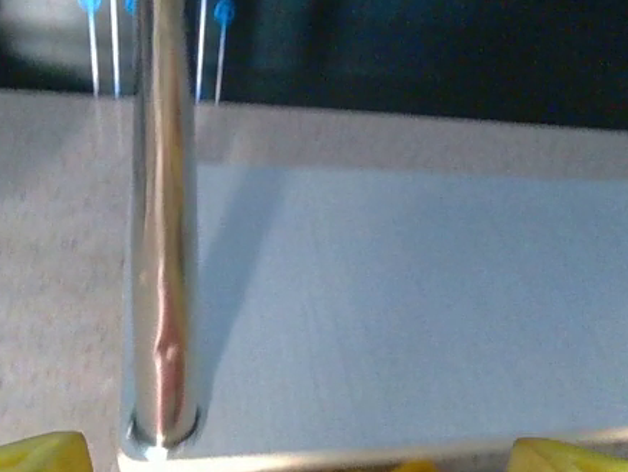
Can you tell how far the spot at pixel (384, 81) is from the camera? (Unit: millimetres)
559 mm
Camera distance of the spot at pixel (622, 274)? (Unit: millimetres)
365 mm
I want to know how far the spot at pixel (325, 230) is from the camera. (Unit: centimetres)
33.7 cm
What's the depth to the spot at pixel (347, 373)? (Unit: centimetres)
26.6 cm
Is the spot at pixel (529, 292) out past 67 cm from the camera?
no
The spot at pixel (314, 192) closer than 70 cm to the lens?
yes
